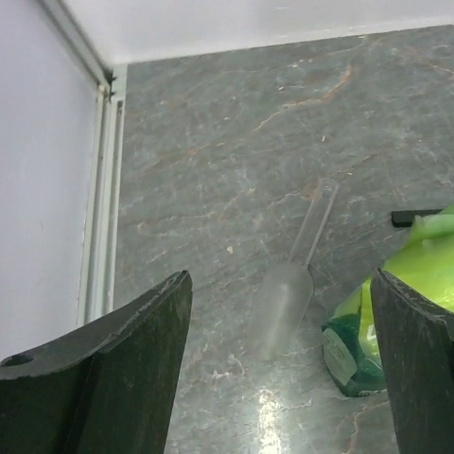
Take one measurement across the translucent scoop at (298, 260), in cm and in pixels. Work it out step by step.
Physical span ≈ 24.2 cm
Edges: (256, 357), (333, 181)
Apparent span = sqrt((333 - 256)^2 + (357 - 181)^2) = 192 px
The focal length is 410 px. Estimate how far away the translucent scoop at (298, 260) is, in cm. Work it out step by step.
Depth = focal length * physical span / apparent span = 410 * 24.2 / 192 = 51.7 cm
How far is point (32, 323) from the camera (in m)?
0.45
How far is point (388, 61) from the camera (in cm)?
60.9
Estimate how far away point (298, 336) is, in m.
0.47
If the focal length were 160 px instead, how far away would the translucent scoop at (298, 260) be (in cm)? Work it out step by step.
Depth = focal length * physical span / apparent span = 160 * 24.2 / 192 = 20.2 cm
